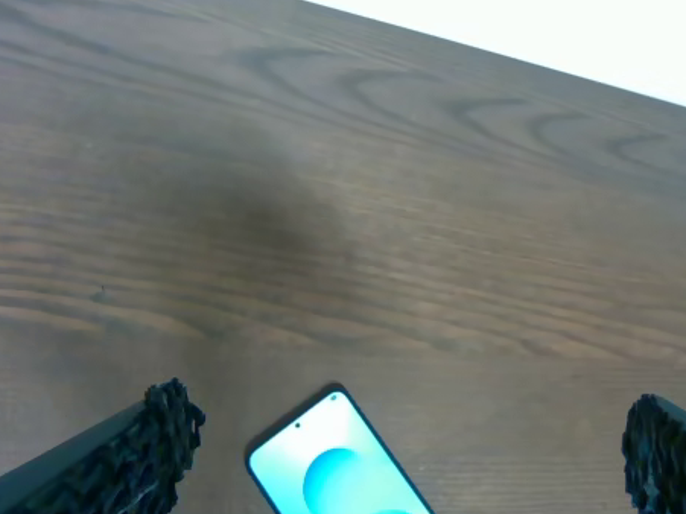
gripper-frame offset to the phone: 0.049 metres left, 0.188 metres down, 0.140 metres forward
